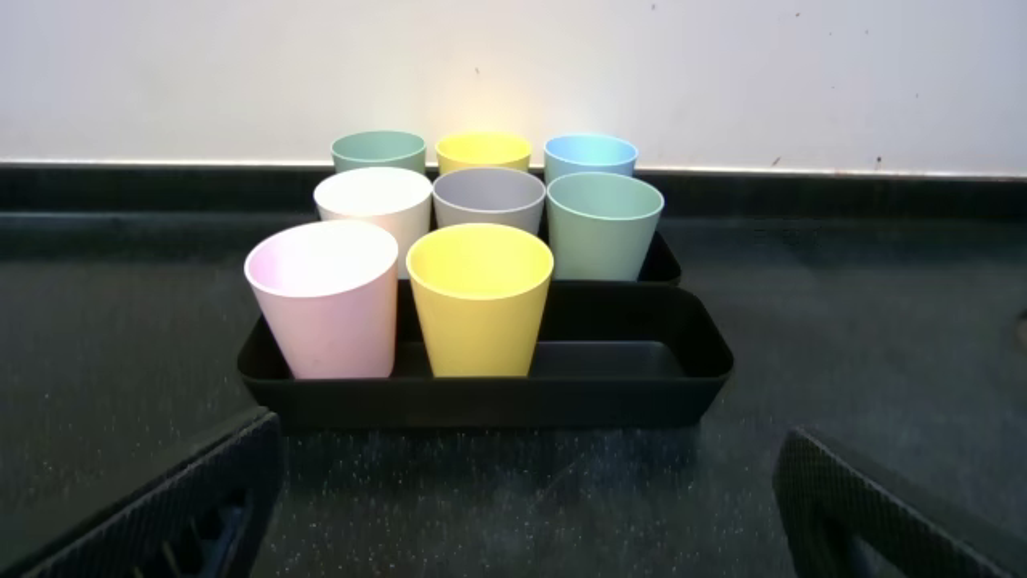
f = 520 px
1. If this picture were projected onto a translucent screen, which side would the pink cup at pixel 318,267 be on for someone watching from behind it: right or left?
right
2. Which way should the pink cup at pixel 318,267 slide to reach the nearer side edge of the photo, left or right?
left
